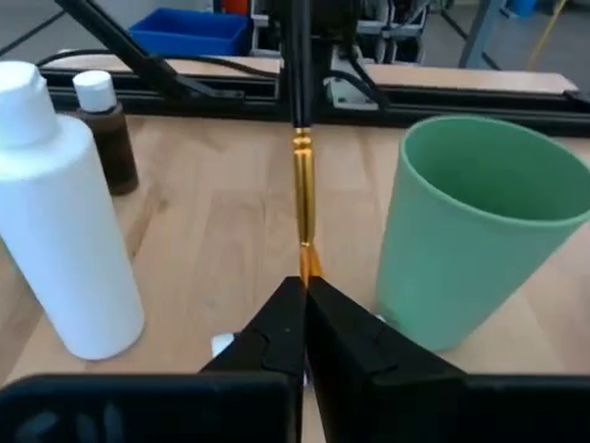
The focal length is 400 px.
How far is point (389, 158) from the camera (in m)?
0.399
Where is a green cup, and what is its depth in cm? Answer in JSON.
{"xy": [497, 192], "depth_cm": 21.4}
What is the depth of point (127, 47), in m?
0.403
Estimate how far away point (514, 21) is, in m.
3.075
